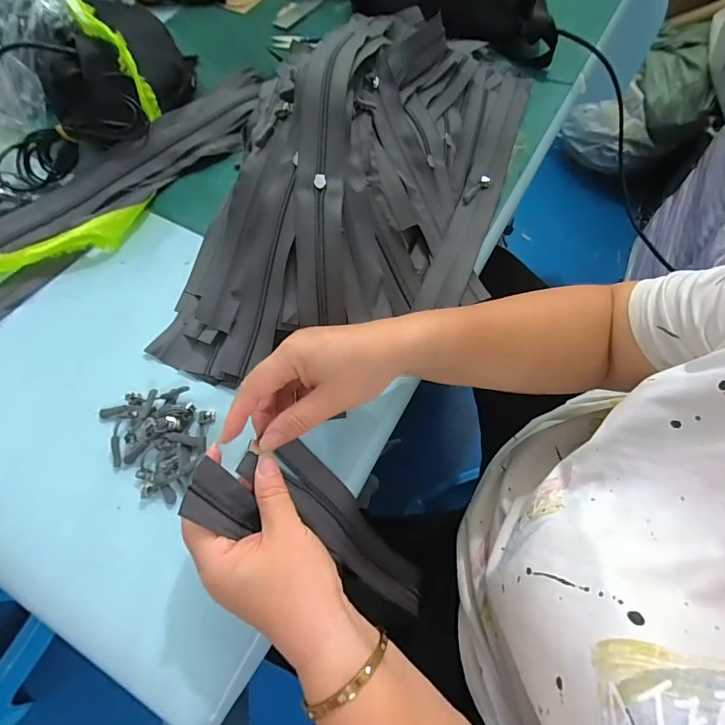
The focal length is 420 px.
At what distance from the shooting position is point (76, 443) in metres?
0.373

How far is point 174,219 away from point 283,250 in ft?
0.609

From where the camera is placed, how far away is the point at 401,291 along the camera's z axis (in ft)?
1.259

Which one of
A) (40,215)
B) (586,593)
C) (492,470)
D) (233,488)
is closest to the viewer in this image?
(586,593)

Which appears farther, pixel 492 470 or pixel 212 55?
pixel 212 55

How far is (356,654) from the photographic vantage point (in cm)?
25.1

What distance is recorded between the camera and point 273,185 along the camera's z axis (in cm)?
36.9

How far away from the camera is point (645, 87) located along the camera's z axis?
1115mm

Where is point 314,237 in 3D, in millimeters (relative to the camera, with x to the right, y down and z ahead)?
(-39, -108, 359)

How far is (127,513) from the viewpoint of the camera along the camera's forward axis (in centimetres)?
34.7

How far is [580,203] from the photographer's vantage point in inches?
53.00

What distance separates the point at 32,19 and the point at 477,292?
0.599m

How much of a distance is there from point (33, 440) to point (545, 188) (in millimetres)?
1468

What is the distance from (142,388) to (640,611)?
391 mm

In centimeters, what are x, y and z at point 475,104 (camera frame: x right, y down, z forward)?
(14.2, -32.3, 49.7)

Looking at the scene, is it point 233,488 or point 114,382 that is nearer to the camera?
point 233,488

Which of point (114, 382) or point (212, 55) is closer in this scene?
point (114, 382)

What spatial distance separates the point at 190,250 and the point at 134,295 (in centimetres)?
7.1

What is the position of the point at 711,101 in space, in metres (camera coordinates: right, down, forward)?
(1.012, -0.757, 1.089)

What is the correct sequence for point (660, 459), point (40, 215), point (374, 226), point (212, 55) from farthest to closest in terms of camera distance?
point (212, 55) > point (40, 215) > point (374, 226) > point (660, 459)

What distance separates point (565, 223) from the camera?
4.371 ft

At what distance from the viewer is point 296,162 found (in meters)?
0.367

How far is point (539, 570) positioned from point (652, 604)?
63 millimetres
